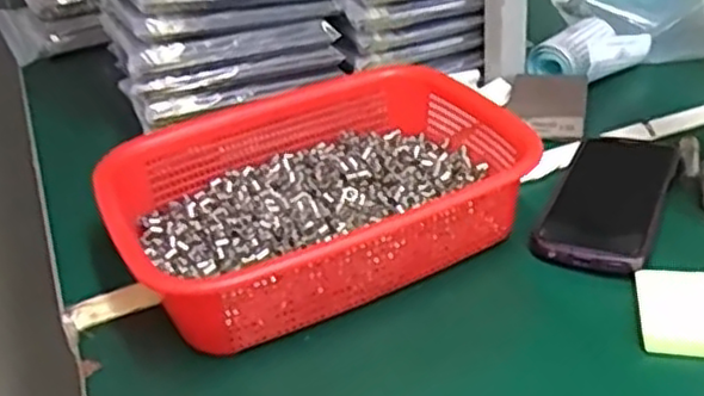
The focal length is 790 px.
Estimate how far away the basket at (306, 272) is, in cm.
57.2
